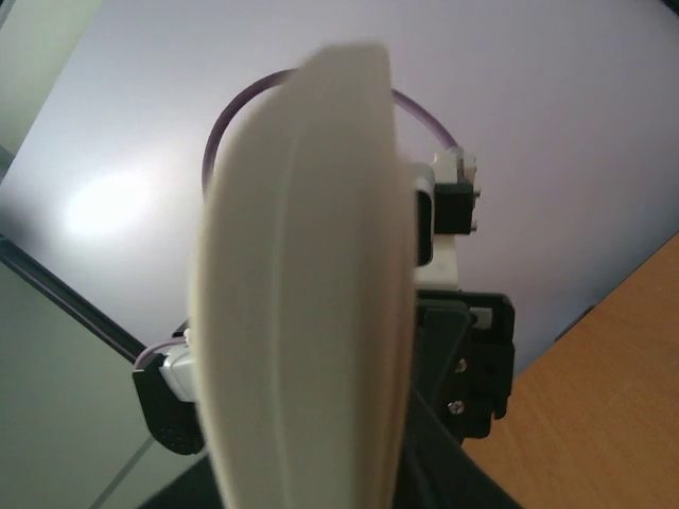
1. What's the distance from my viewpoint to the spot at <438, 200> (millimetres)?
Roughly 179 millimetres.
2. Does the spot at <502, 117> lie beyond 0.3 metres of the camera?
yes
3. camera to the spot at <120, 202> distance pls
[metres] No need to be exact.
It's 0.72 metres away.
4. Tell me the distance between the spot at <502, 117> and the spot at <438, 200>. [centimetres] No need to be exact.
Just about 55 centimetres.
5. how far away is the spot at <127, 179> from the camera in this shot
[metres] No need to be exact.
Maybe 0.71 metres.
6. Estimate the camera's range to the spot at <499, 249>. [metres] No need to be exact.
0.70 metres, roughly.
